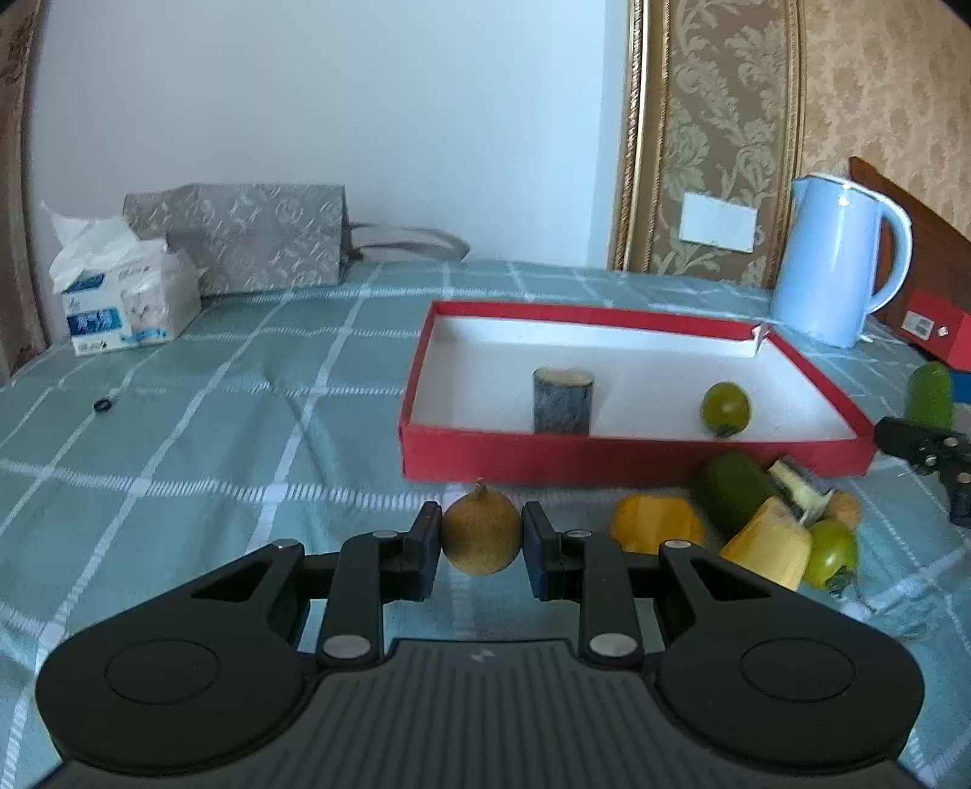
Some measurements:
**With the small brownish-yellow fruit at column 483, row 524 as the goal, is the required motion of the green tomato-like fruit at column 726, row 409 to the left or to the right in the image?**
left

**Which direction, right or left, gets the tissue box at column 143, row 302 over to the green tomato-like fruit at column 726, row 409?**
right

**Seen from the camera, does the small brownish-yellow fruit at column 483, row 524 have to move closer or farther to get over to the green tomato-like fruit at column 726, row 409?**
farther

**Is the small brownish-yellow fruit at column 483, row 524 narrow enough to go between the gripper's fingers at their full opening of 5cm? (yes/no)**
yes

